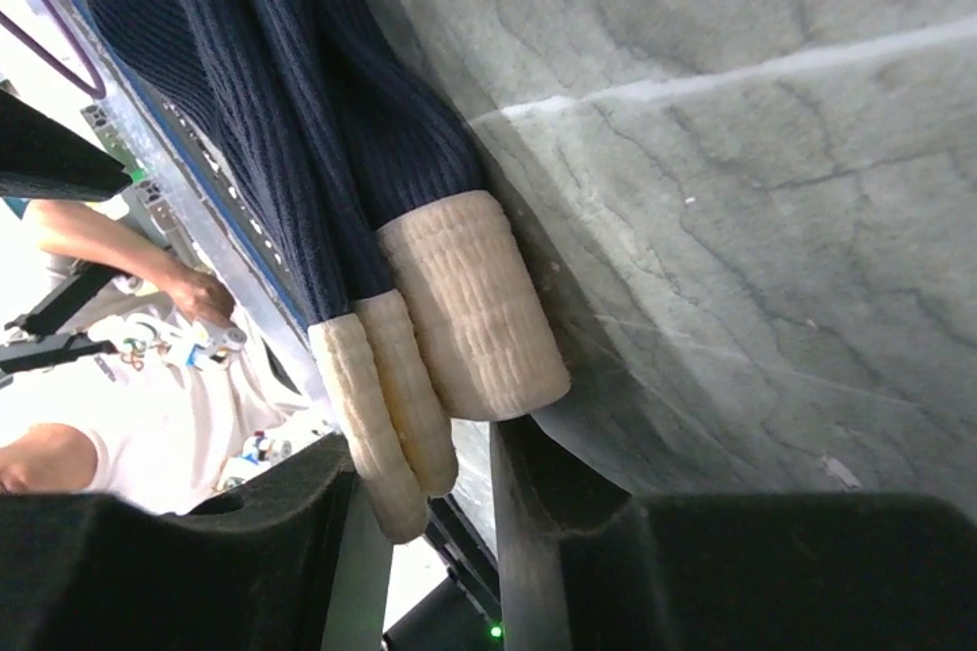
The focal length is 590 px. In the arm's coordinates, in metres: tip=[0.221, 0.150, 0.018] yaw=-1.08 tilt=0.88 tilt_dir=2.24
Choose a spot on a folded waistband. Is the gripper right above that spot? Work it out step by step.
Folded waistband: at (466, 318)
Where the gripper would land: (480, 371)
Gap right in the image: about 0.016 m (measured parallel to the ground, though from here the point appears left of the landing spot)
Gap up in the image: about 0.062 m
Image right, in the arm's axes = (cos(yaw), sin(yaw)) = (cos(-1.08), sin(-1.08)) = (0.471, -0.882)
Image up, in the arm's axes = (-sin(yaw), cos(yaw)) = (0.882, 0.471)
Move = gap right * image right + gap up * image up = 0.016 * (0.471, -0.882) + 0.062 * (0.882, 0.471) = (0.062, 0.015) m
Target = tip + move = (0.221, 0.150) + (0.062, 0.015) = (0.283, 0.165) m
Length of the move = sqrt(0.062^2 + 0.015^2) = 0.064 m
Lined up (within 0.02 m)? 0.064 >= 0.02, so no
